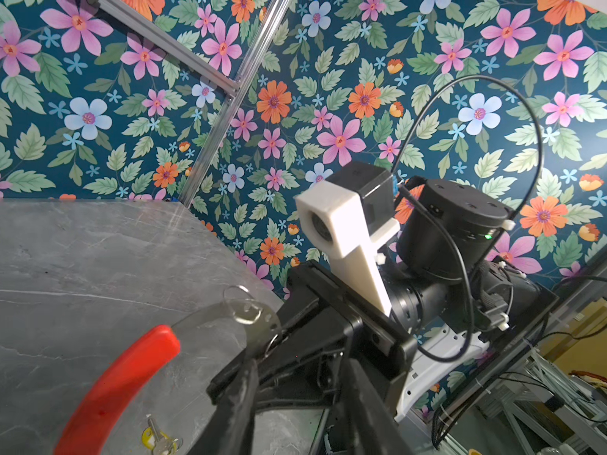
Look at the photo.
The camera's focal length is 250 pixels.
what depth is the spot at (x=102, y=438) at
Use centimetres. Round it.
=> Estimated at 11 centimeters.
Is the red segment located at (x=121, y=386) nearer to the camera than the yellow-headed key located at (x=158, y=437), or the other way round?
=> It looks like the red segment is nearer.
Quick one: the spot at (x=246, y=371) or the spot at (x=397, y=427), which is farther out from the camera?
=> The farther one is the spot at (x=246, y=371).
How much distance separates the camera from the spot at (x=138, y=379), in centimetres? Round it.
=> Its depth is about 11 centimeters.
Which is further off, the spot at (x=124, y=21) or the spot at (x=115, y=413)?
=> The spot at (x=124, y=21) lies farther out.
